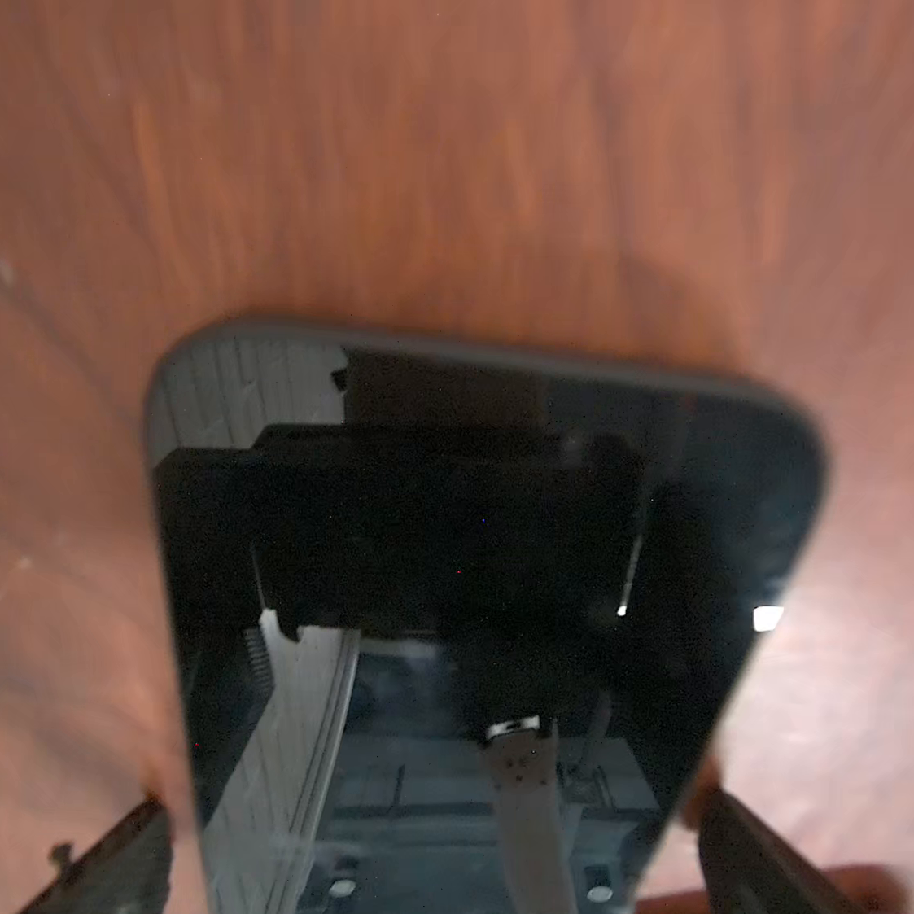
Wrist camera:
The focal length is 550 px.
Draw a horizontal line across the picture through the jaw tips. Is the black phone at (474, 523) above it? Yep.
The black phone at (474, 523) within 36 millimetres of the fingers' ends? Nope.
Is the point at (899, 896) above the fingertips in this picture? Nope.
